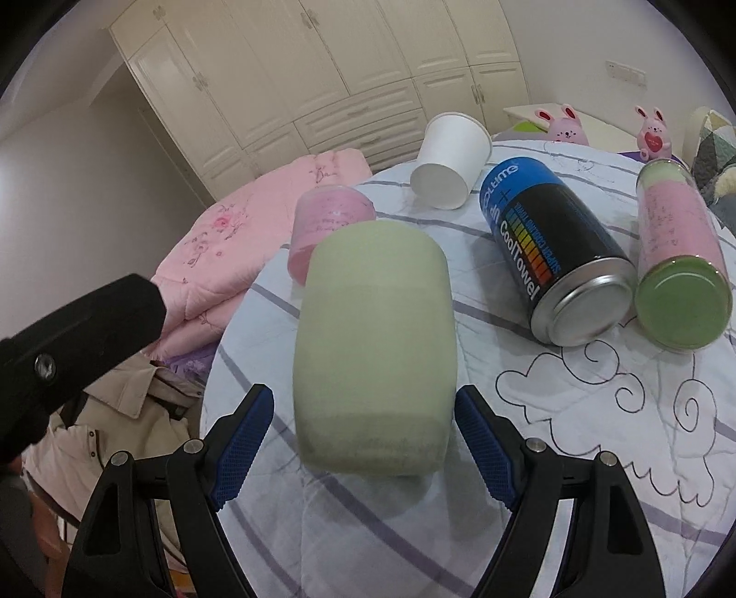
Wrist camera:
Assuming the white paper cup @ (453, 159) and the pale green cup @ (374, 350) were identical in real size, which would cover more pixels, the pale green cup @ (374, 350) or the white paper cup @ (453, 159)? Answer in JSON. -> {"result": "the pale green cup"}
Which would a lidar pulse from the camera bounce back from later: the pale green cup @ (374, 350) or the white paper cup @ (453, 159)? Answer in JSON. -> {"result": "the white paper cup"}
